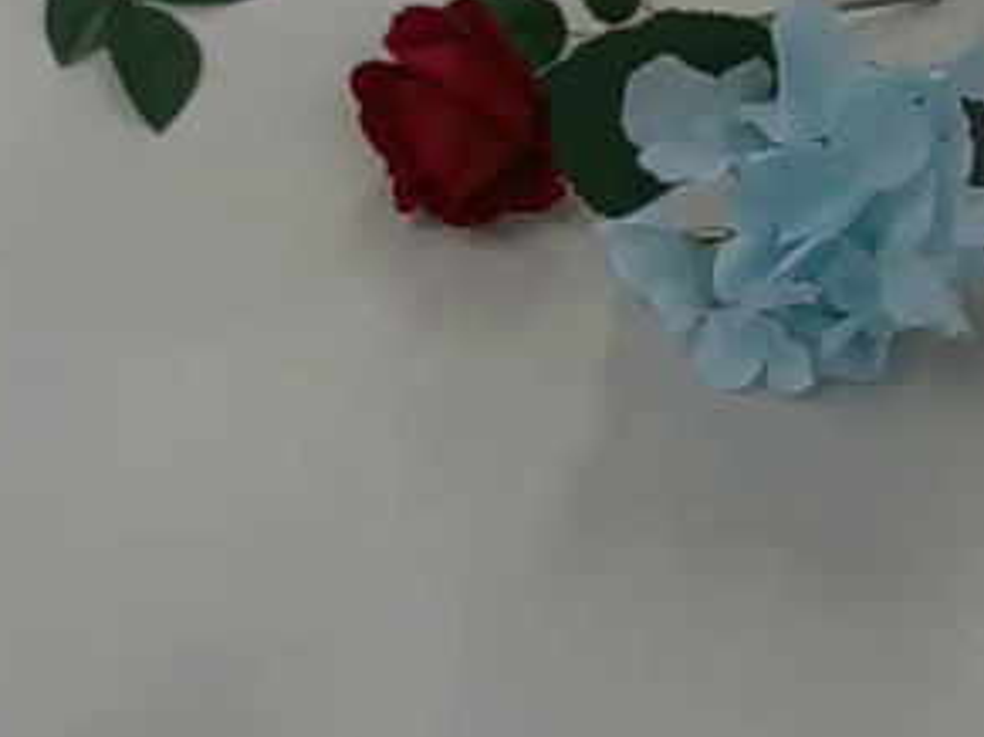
[request] Do you know how wide the bloom near column 454, row 120 is?
[reply] 7.0 centimetres
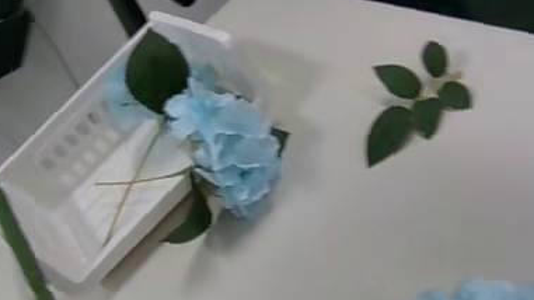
[request] Do you know how wide the blue flower near column 231, row 145 is?
[reply] 9.4 centimetres
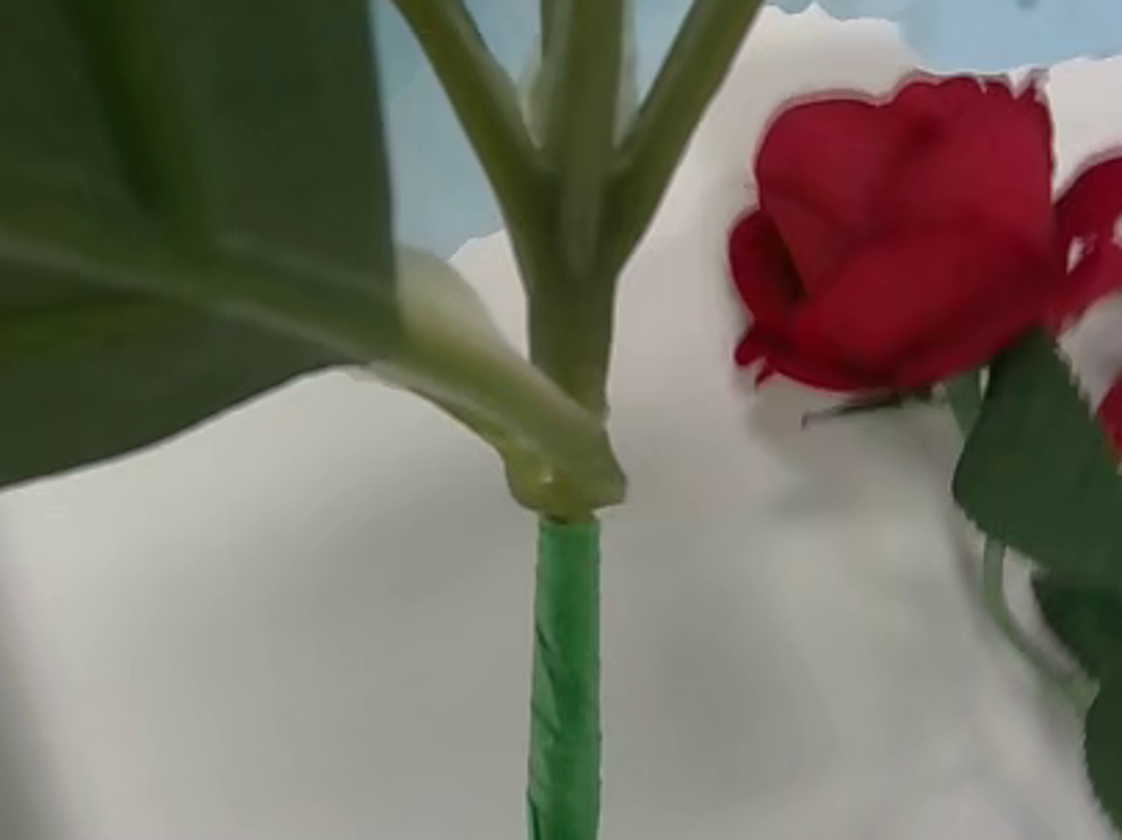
[request] Do you know how wide the red flower near column 924, row 230 is?
[reply] 8.2 centimetres
